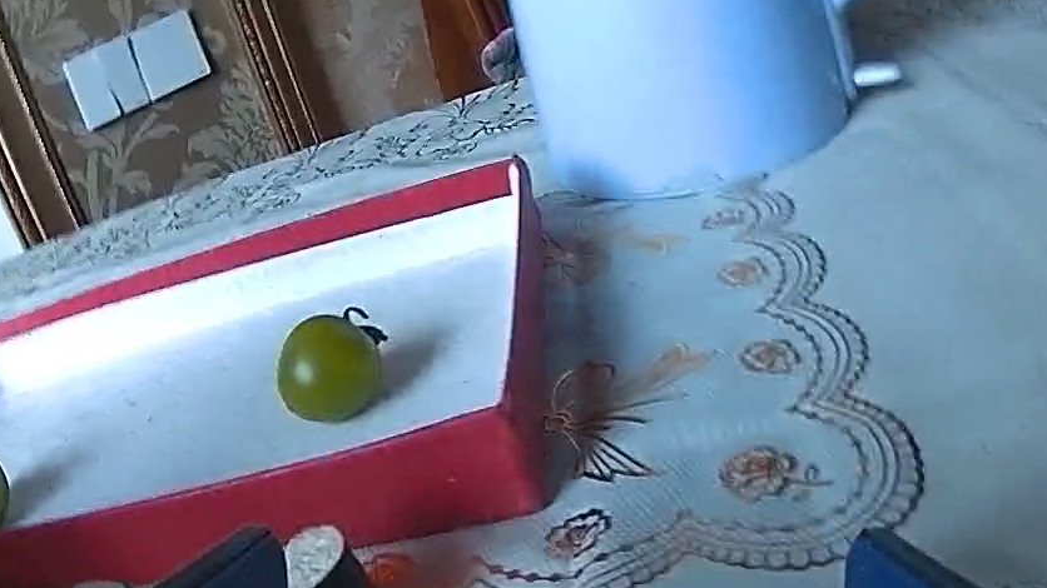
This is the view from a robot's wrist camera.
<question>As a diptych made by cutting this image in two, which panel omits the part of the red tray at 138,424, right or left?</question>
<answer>right</answer>
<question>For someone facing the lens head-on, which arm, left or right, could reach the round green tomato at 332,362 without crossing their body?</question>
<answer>right</answer>
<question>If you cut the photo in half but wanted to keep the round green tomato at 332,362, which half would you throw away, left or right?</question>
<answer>right</answer>
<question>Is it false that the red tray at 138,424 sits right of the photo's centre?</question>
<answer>yes</answer>
